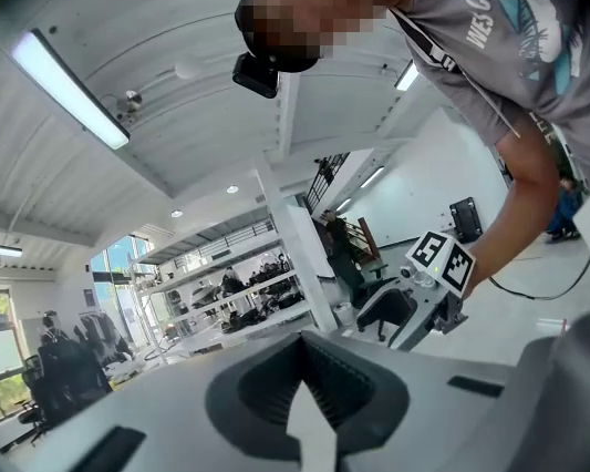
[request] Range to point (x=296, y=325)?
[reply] Roughly 2.39 meters
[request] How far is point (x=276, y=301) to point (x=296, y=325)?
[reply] Roughly 0.67 meters
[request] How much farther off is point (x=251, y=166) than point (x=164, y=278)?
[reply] Roughly 0.61 meters
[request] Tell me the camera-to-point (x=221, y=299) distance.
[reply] Roughly 1.73 meters
